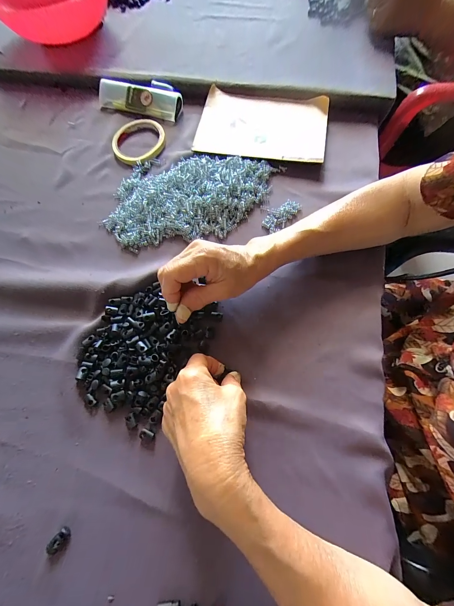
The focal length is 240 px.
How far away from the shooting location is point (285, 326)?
302mm

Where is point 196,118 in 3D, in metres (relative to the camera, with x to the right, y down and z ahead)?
(-0.055, -0.329, 0.436)

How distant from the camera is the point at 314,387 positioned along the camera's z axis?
0.272 metres

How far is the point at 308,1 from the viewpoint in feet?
1.761

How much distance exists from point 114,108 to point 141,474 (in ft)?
1.965

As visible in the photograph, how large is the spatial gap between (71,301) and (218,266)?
20.7 centimetres

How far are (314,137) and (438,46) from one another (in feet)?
1.178

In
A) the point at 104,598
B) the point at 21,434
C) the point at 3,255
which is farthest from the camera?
the point at 3,255

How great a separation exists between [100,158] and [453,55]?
701 mm

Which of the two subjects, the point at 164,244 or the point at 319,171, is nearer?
the point at 164,244

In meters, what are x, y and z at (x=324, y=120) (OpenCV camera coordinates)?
(0.166, -0.311, 0.417)

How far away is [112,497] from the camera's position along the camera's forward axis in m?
0.244

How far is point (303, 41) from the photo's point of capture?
49.4 centimetres

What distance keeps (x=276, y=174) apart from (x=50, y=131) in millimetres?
420

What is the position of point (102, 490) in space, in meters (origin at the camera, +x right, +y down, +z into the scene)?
(-0.126, 0.190, 0.248)

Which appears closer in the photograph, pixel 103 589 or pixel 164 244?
pixel 103 589

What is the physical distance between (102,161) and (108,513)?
49.0 cm

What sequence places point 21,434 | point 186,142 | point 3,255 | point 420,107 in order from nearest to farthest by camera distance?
point 21,434, point 3,255, point 186,142, point 420,107

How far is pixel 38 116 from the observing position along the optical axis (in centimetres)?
46.5

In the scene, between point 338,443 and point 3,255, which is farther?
point 3,255

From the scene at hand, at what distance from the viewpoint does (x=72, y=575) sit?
226 millimetres

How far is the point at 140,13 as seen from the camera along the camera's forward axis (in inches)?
22.02

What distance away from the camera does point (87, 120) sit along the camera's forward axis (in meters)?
0.460
